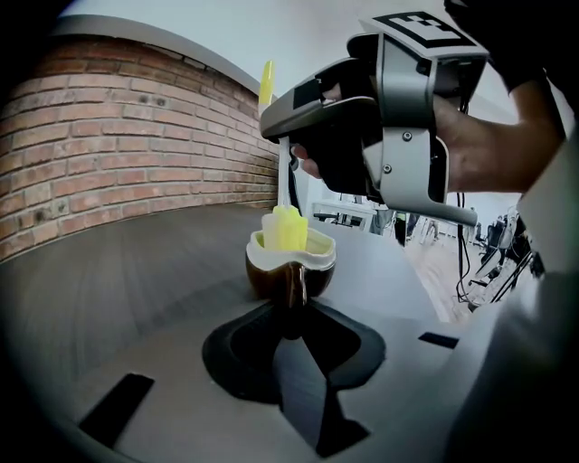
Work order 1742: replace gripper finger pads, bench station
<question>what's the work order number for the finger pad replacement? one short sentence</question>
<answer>The work order number is 1742.</answer>
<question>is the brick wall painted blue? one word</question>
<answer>No</answer>
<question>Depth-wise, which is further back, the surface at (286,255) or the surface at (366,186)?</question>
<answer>the surface at (366,186)</answer>
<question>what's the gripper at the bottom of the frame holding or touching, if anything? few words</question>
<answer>a brown and white cup</answer>
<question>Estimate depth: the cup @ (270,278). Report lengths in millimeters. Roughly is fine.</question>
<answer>around 96mm</answer>
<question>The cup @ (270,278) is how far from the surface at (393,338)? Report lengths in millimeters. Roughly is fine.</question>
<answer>around 137mm</answer>
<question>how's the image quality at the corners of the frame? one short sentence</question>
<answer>The corners are dark from heavy vignetting.</answer>
